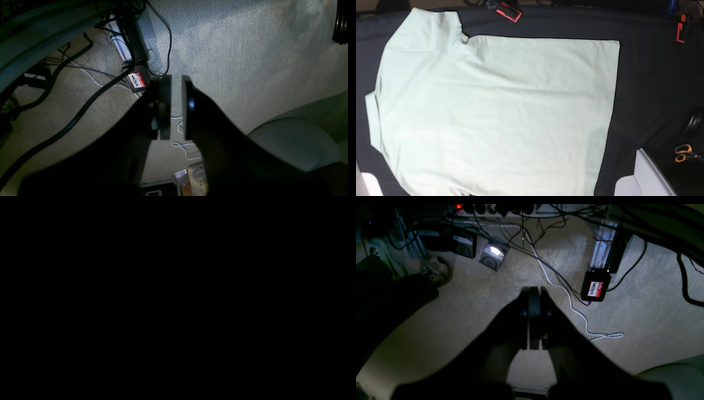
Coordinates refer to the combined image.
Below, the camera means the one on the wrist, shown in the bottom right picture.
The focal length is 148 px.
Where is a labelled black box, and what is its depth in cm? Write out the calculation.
Location: (594, 289)
Edges: (592, 300), (599, 270)
Size in the image = √((599 − 592)² + (300 − 270)²) = 31 px
Physical size ≈ 13.2 cm
Depth = focal length × physical size ÷ size in the image = 148 × 13.2 ÷ 31 = 63.0 cm
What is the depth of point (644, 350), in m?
0.819
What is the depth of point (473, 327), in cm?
91.8
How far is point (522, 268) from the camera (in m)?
0.668
